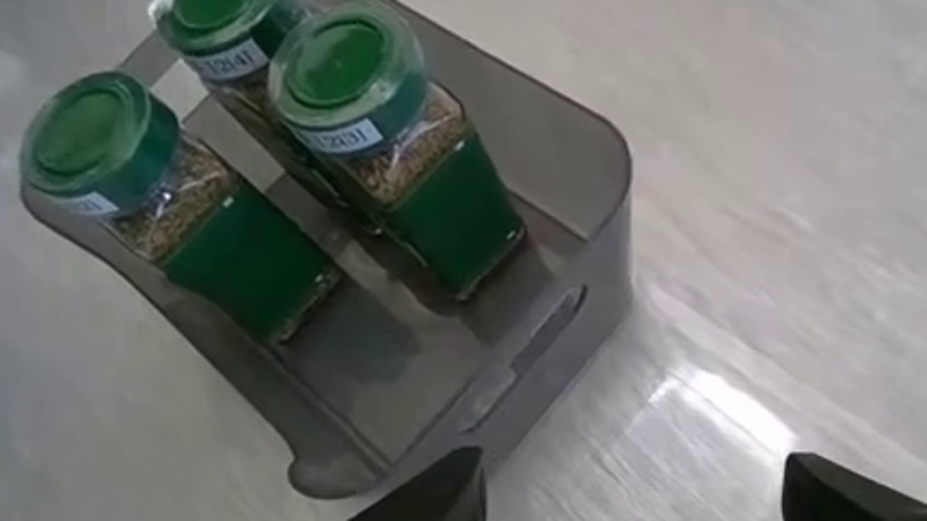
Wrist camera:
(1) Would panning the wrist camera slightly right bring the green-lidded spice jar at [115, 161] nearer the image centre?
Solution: no
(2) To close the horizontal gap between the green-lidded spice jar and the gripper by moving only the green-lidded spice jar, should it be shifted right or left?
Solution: right
